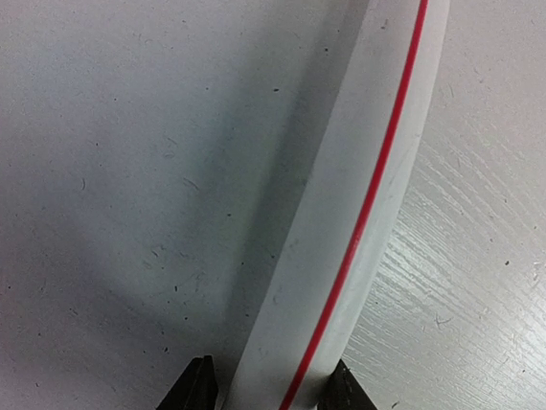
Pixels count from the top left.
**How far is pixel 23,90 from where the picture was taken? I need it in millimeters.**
86 mm.

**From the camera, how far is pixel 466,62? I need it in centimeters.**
9.6 cm.

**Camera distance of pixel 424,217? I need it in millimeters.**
96 mm.

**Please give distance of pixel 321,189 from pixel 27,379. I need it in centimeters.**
12.9 cm.

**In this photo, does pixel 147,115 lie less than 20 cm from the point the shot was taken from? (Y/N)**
Y.

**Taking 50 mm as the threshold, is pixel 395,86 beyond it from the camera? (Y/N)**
Y.

